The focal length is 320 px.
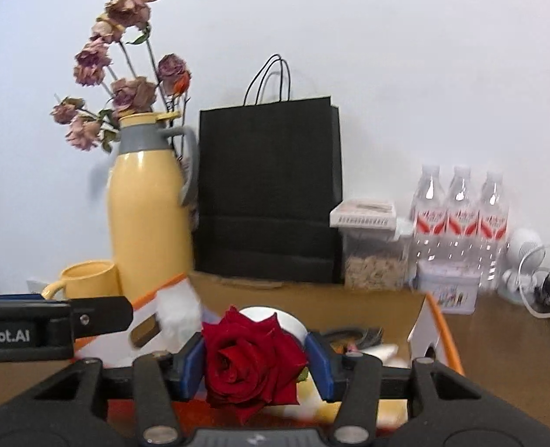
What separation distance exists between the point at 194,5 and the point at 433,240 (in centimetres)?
73.2

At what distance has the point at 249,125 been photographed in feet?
1.788

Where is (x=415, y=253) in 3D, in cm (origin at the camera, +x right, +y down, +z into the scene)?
(24.7, 4.7, 53.0)

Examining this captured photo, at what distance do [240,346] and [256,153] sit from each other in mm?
462

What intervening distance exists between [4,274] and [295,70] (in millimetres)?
1530

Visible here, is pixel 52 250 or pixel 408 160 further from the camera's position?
pixel 52 250

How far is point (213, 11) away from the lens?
0.628 m

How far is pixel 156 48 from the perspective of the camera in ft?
2.258

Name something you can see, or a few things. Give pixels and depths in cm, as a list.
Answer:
- open cardboard box (438, 328): 27.6 cm
- worktop (519, 341): 34.0 cm
- red rose (252, 363): 11.1 cm

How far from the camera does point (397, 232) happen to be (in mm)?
450

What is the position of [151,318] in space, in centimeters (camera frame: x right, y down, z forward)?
(-14.5, 11.0, 35.0)

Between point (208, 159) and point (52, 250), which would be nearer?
point (208, 159)

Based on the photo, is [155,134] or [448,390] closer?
[448,390]

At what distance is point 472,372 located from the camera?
0.293 m

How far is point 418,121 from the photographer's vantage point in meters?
0.544

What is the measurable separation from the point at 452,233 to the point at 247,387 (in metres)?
0.514

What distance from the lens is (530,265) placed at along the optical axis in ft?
1.470

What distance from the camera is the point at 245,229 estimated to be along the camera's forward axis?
0.569m
